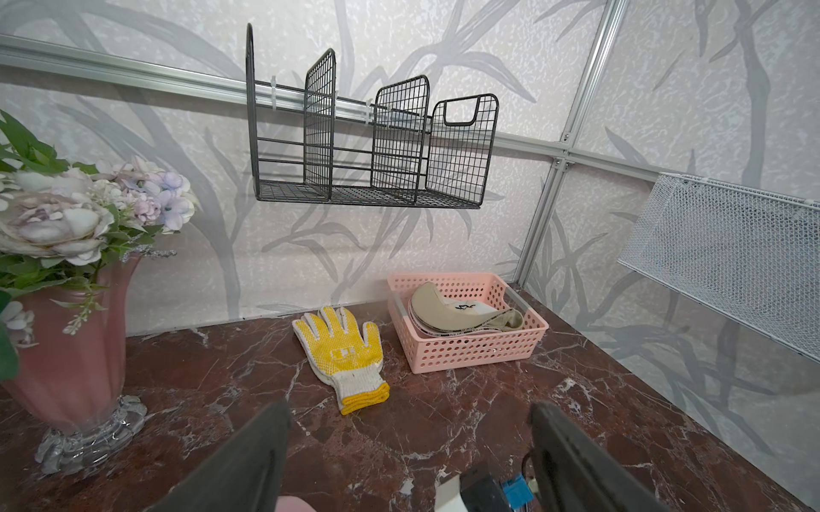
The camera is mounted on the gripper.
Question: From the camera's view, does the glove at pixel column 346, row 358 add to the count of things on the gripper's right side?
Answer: no

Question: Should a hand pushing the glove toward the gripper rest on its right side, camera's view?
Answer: no

